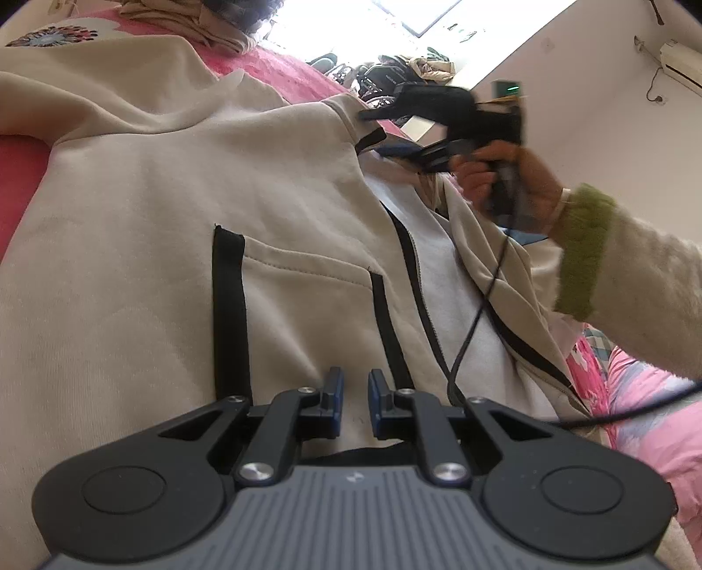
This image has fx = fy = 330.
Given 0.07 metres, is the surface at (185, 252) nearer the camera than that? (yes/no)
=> no
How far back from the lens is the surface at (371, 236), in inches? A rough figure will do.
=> 10
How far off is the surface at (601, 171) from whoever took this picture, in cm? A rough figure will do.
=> 141
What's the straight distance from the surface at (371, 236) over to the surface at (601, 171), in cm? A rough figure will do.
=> 200
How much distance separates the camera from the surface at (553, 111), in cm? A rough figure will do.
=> 148
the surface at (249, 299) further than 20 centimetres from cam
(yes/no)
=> no
